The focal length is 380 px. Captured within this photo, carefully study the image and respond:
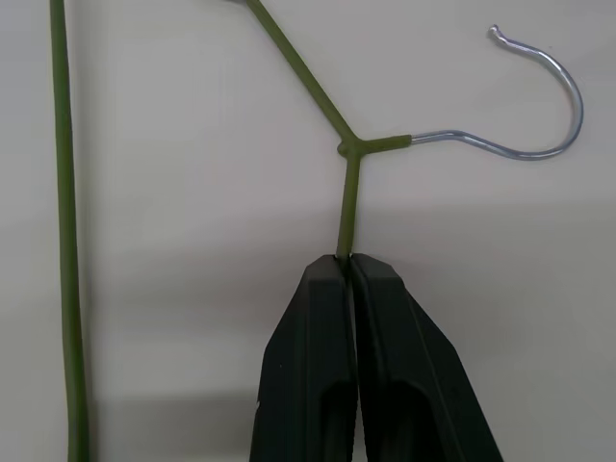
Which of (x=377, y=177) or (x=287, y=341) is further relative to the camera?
(x=377, y=177)

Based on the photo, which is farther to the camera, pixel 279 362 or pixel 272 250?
pixel 272 250

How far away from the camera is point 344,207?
0.10 m

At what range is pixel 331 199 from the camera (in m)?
0.10

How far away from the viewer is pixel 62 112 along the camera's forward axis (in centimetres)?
10.4

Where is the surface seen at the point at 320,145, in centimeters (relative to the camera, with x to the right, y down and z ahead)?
(0.5, -2.4, 10.7)

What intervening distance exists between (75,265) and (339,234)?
0.226 feet

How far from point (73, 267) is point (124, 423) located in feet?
0.13

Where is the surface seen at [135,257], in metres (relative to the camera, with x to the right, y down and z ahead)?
(-0.044, 0.007, 0.099)

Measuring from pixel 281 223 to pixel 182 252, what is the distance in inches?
1.08

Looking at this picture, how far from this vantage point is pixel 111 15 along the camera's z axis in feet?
0.36

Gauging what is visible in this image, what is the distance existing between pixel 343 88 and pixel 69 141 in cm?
7.7

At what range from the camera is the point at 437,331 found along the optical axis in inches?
2.70

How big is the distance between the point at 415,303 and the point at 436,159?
51 millimetres

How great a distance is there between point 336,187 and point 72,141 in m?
0.07

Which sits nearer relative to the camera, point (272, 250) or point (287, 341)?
point (287, 341)

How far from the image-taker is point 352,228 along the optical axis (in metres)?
0.10

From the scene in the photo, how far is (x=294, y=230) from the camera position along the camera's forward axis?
0.337ft

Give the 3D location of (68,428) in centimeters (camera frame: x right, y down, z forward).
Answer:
(-5.6, 4.7, 8.9)

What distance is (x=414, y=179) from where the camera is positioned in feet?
0.35

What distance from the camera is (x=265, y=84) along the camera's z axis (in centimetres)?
11.0
